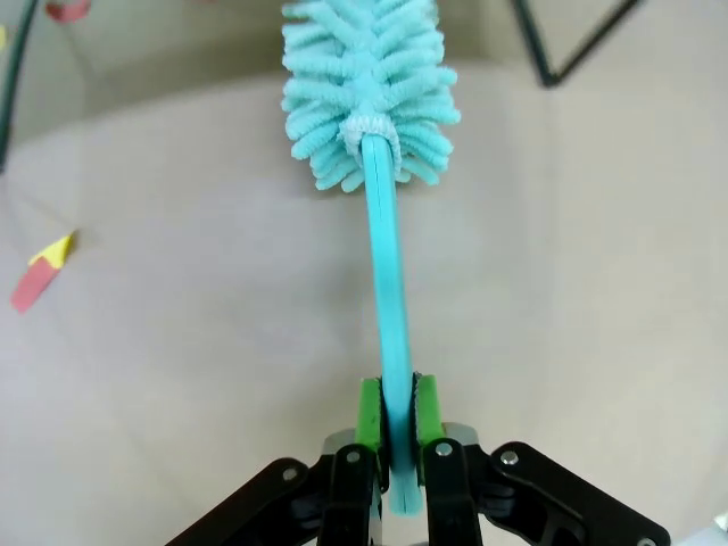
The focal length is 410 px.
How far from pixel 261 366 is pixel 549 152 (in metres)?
0.214

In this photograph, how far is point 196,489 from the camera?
0.706ft

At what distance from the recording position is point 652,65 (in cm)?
24.1

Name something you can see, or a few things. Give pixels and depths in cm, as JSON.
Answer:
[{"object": "teal chenille duster", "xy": [383, 239], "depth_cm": 14.4}]

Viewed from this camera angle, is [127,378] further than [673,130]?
No

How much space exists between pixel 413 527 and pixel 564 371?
13.4 centimetres

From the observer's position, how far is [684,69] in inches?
9.58

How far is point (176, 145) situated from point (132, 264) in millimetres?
75

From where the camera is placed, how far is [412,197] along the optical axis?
0.226 m

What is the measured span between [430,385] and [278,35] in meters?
0.221

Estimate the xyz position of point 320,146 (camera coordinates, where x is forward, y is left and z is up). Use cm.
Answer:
(15.8, 1.9, 5.3)

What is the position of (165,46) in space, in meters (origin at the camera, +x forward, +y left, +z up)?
(0.218, 0.134, 0.153)

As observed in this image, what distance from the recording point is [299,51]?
0.154m

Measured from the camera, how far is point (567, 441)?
22.9 centimetres

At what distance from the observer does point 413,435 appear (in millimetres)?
128

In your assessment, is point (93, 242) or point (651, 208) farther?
point (651, 208)

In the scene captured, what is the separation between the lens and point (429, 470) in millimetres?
93

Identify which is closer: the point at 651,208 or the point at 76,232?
the point at 76,232
